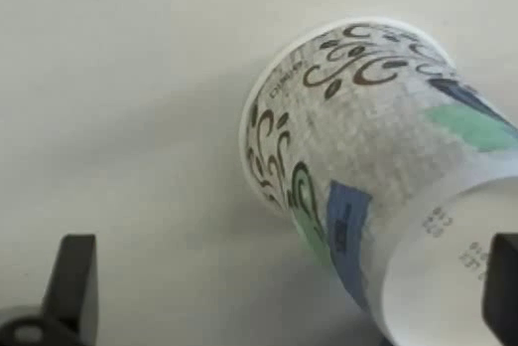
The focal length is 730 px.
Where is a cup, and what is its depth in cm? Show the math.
Position in the image: (399, 170)
Edge pixels: (334, 269), (503, 115)
Size in the image = sqrt((503 - 334)^2 + (269 - 115)^2) = 229 px
Real size ≈ 6.0 cm
Depth = focal length * real size / size in the image = 730 * 6.0 / 229 = 19.1 cm
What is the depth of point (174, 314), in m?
0.317
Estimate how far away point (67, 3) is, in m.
0.259
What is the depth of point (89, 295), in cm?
13.8
